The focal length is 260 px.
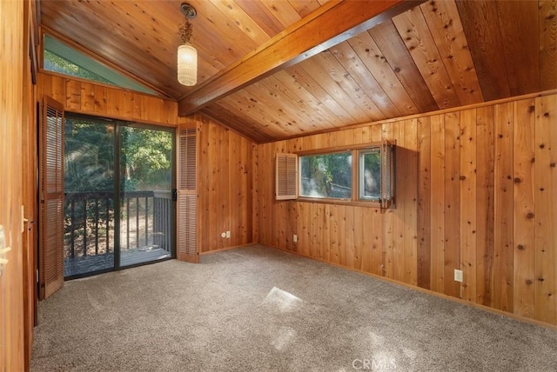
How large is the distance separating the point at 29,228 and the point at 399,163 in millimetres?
3713

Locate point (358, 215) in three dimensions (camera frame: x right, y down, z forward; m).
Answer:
(1.13, 0.42, 3.70)

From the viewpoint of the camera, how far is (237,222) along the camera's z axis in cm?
510

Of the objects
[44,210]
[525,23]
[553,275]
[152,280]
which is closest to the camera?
[525,23]

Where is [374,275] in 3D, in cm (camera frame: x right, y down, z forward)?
(129, 121, 348)

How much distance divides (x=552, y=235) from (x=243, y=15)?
341 centimetres

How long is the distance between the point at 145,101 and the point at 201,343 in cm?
350

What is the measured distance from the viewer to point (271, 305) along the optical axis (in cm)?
269

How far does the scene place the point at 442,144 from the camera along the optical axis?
2.91 m

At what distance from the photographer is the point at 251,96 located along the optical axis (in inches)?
146

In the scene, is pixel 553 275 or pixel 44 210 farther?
pixel 44 210

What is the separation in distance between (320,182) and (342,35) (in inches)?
103

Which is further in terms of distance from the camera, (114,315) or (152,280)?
(152,280)

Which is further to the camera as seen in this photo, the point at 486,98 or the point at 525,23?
the point at 486,98

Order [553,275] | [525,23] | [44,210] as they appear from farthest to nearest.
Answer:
[44,210] → [553,275] → [525,23]

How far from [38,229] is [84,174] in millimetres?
1004

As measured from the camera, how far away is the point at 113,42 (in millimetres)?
3246

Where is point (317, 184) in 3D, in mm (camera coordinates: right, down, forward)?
(658, -22, 4410)

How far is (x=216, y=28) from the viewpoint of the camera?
260cm

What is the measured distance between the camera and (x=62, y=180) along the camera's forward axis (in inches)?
124

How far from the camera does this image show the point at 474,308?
8.63 ft

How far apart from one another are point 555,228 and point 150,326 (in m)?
3.68

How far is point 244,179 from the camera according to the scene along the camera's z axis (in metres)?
5.23
